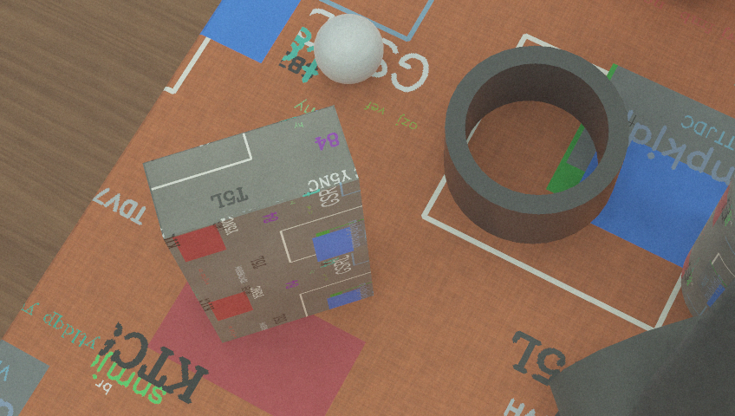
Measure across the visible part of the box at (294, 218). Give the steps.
Actual size ≈ 8.6 cm
Edge pixels: (173, 255), (361, 198)
Size in the image = √((361 - 173)² + (255 - 198)²) = 196 px
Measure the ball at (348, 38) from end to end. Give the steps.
Actual size ≈ 3.9 cm
Edge pixels: (348, 14), (348, 83)
Size in the image = 83 - 14 = 69 px
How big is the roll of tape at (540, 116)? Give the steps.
Actual size ≈ 10.7 cm
Edge pixels: (509, 240), (557, 49)
Size in the image = √((557 - 509)² + (240 - 49)²) = 197 px
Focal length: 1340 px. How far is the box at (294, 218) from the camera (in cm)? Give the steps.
Depth = focal length · actual size / size in the image = 1340 · 8.6 / 196 = 58.8 cm
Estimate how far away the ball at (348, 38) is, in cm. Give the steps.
Depth = focal length · actual size / size in the image = 1340 · 3.9 / 69 = 75.7 cm
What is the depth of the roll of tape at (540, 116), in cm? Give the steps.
Depth = focal length · actual size / size in the image = 1340 · 10.7 / 197 = 72.8 cm
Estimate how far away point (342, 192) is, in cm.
57.7
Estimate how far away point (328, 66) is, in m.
0.750
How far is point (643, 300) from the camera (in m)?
0.725
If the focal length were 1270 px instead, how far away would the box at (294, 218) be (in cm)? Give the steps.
Depth = focal length · actual size / size in the image = 1270 · 8.6 / 196 = 55.7 cm
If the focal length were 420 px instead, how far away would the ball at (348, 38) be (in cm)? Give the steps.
Depth = focal length · actual size / size in the image = 420 · 3.9 / 69 = 23.7 cm
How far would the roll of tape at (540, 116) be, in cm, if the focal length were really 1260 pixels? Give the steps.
Depth = focal length · actual size / size in the image = 1260 · 10.7 / 197 = 68.4 cm
